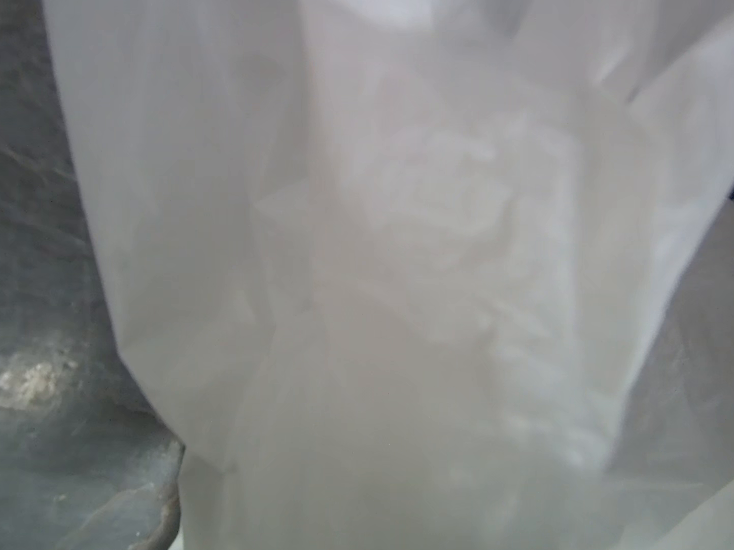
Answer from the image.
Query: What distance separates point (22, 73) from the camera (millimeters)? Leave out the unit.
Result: 74
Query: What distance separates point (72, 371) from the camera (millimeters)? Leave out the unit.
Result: 90
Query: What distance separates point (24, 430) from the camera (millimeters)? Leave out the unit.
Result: 87
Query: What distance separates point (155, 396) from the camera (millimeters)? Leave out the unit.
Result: 101
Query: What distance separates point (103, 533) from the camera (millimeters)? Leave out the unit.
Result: 101
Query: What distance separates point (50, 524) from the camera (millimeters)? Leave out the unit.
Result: 94
